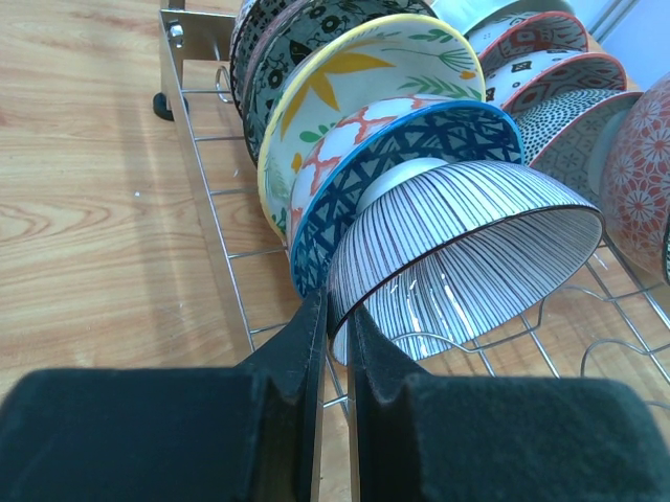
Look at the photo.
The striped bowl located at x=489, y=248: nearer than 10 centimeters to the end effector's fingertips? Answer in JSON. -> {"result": true}
